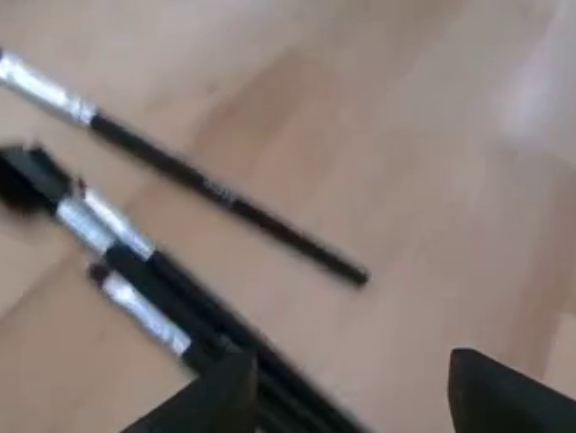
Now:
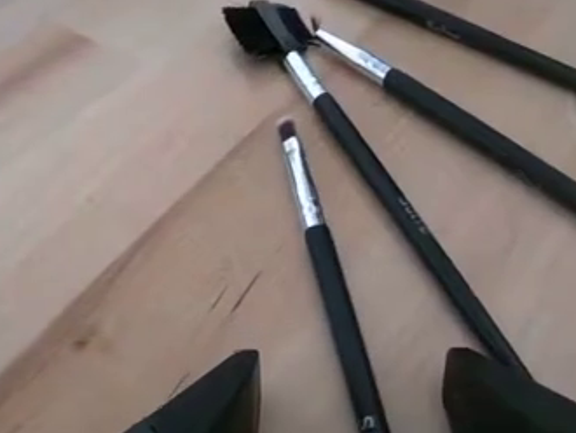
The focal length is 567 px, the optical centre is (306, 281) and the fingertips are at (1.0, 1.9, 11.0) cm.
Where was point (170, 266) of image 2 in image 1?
out of view
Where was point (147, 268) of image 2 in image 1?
out of view
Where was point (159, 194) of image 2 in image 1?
out of view
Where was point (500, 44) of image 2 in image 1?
[265, 218]
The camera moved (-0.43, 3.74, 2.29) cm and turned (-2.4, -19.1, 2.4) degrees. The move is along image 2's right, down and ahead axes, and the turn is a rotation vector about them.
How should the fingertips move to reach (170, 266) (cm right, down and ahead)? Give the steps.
Match in image 1: out of view, so can't triangulate
Depth by eye ~ 13.0 cm
Right of the camera = (x - centre x) * depth / focal length = (170 - 306) * 13.0 / 567 = -3.1 cm
Down from the camera = (y - centre y) * depth / focal length = (266 - 281) * 13.0 / 567 = -0.3 cm
Offset = (right, down, depth) - fingertips = (-3.1, -0.3, 13.0) - (1.0, 1.9, 11.0) = (-4.1, -2.2, 2.0) cm
Would closing now pinch that exact spot? no
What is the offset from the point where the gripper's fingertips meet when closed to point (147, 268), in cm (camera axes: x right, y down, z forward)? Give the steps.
Match in image 1: out of view, so can't triangulate
Depth by eye ~ 13.0 cm
Right of the camera = (x - centre x) * depth / focal length = (147 - 306) * 13.0 / 567 = -3.6 cm
Down from the camera = (y - centre y) * depth / focal length = (268 - 281) * 13.0 / 567 = -0.3 cm
Offset = (right, down, depth) - fingertips = (-3.6, -0.3, 13.0) - (1.0, 1.9, 11.0) = (-4.6, -2.2, 2.0) cm
Would closing now pinch that exact spot? no
